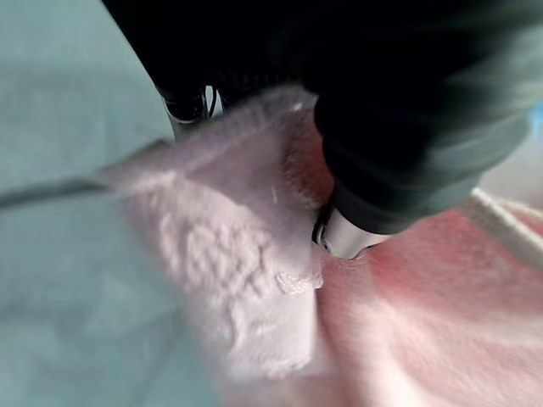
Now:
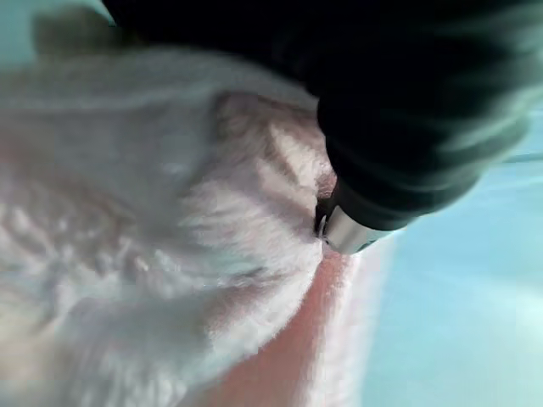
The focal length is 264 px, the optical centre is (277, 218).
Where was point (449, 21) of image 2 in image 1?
on the gripper
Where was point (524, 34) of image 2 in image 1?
on the gripper
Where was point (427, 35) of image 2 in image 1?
on the gripper
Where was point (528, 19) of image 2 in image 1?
on the gripper
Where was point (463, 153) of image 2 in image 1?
on the gripper
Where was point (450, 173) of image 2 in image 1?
on the gripper
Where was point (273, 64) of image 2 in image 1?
on the gripper
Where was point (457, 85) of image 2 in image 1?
on the gripper
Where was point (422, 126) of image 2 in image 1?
on the gripper
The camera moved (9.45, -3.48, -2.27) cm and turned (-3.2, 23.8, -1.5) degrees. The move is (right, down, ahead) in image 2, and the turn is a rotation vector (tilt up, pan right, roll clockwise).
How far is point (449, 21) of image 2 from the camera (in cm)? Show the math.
Same point in image 1: it moves with the camera, so can't triangulate
Estimated depth ≈ 4.0 cm
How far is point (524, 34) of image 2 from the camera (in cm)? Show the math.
Same point in image 1: it moves with the camera, so can't triangulate
Estimated depth ≈ 4.0 cm
